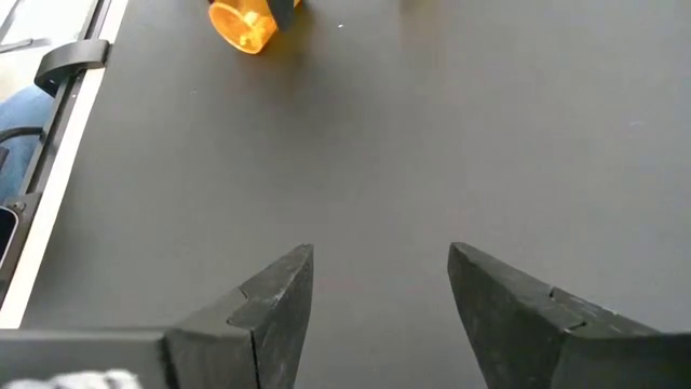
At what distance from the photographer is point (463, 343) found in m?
0.148

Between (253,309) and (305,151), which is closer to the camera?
(253,309)

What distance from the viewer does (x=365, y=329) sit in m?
0.155

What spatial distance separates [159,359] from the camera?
3.5 centimetres

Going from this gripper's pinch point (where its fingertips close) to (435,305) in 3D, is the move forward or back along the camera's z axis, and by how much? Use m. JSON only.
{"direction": "forward", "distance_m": 0.046}

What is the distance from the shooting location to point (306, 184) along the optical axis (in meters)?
0.192

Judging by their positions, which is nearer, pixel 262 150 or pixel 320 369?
pixel 320 369

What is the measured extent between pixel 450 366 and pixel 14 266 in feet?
0.789

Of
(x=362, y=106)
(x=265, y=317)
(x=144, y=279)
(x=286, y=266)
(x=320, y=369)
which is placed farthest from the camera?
(x=362, y=106)

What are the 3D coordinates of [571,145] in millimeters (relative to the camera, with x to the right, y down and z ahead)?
(117, -26, 179)

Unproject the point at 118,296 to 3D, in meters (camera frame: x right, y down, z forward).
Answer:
(-0.118, 0.052, 0.179)

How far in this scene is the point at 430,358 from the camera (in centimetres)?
14.7

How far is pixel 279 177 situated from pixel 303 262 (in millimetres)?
114

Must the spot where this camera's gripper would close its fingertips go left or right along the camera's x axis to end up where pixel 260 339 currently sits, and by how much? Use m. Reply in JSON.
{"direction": "left", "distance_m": 0.025}

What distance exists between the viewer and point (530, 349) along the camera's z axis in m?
0.066

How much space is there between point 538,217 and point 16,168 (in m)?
0.321

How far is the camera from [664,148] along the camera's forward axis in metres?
0.171

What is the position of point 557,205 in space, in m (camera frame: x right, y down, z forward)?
(0.101, 0.005, 0.167)

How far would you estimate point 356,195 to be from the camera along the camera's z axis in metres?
0.185

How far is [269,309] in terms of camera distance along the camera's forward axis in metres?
0.064

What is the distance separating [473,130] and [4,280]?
0.891ft

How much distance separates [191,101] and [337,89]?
99mm

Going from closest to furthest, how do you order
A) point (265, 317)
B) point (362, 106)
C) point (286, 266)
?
point (265, 317) → point (286, 266) → point (362, 106)

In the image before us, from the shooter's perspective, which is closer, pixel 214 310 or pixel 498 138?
pixel 214 310

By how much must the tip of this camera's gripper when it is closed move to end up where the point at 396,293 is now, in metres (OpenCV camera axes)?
(0.012, 0.026, 0.051)

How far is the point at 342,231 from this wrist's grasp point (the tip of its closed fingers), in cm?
6.9

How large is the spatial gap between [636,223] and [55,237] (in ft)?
1.000
